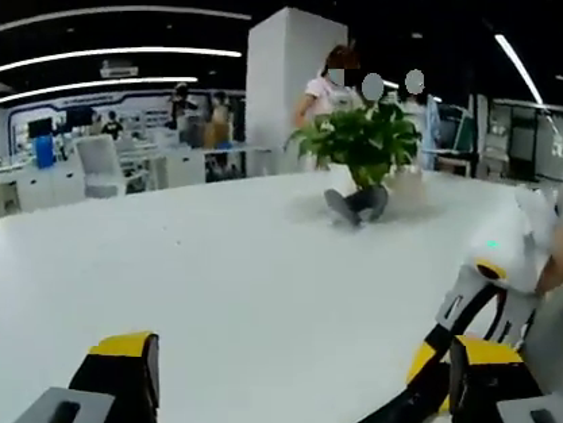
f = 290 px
1. How far do you reckon the surface at [293, 353] is from the surface at [388, 206]? Tell me briefly.
About 0.631 m.
2. Tell which is farther away: the surface at [288, 297] or the surface at [269, 333]. Answer in a sentence.
The surface at [288, 297] is the more distant one.
3. How far off is the surface at [269, 333] from the surface at [288, 297]? Tell me briefly.
Estimated: 0.082 m.
4. How do the surface at [87, 95] and the surface at [415, 399] compare, which is closer to the camera? Tell me briefly.
The surface at [415, 399], it seems.
5. distance camera the surface at [388, 206]
Tell me briefly.
0.816 m from the camera.
